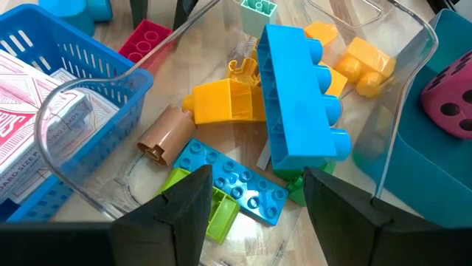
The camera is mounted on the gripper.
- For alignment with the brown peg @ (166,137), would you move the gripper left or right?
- left
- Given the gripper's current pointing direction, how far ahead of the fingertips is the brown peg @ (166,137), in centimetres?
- 7.6 cm
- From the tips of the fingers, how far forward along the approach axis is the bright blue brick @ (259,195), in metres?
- 0.074 m
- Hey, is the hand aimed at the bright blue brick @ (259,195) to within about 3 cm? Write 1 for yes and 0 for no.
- 0
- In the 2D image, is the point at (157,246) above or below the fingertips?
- below
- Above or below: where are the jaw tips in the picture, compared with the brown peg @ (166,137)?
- below
